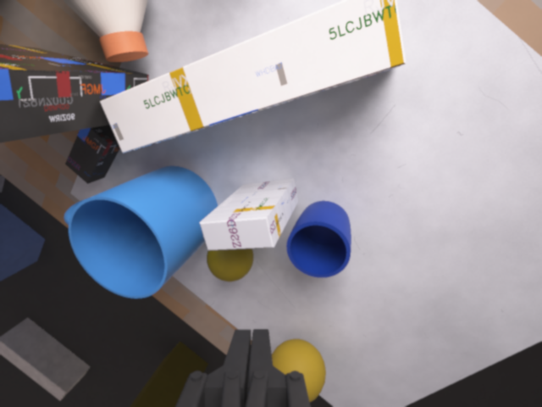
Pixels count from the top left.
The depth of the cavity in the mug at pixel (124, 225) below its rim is 8.0cm.
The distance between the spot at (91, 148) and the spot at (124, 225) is 7.6cm.
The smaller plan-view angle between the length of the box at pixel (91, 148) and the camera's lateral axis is 50°.
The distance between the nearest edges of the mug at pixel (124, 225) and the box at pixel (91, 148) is 2.1cm.
